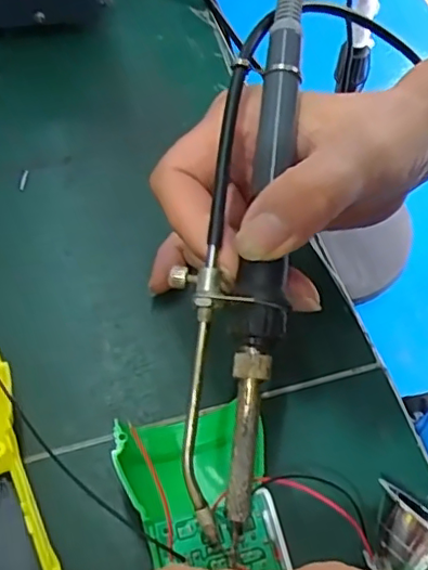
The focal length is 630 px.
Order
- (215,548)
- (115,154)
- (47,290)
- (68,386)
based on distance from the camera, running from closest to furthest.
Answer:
(215,548), (68,386), (47,290), (115,154)

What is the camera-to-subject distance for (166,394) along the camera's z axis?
0.848 feet

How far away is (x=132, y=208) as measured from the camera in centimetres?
31.9

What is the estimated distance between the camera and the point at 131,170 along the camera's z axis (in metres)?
0.332

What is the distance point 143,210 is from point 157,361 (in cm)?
8.7

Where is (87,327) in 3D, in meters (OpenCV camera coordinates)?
(-0.055, 0.019, 0.277)

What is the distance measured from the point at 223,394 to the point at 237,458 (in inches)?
2.24

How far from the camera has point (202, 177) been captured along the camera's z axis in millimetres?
226

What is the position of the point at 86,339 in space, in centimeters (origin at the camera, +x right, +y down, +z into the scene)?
(-5.5, 2.3, 27.4)

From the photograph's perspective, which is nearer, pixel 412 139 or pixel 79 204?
pixel 412 139

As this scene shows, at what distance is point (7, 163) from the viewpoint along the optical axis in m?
0.325

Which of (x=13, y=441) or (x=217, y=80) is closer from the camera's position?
(x=13, y=441)

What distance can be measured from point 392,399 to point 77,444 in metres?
0.129

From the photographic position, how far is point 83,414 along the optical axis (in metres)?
0.254

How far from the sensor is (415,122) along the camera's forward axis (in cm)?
24.4

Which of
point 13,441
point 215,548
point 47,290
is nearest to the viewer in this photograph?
point 215,548

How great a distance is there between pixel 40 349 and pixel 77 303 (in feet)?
0.087

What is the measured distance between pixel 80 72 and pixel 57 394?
20.5 cm

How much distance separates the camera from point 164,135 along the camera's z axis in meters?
0.345

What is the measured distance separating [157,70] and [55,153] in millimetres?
92

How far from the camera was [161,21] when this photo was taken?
15.81 inches

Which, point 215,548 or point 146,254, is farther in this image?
point 146,254

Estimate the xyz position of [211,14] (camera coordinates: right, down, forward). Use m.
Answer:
(-0.001, -0.173, 0.401)
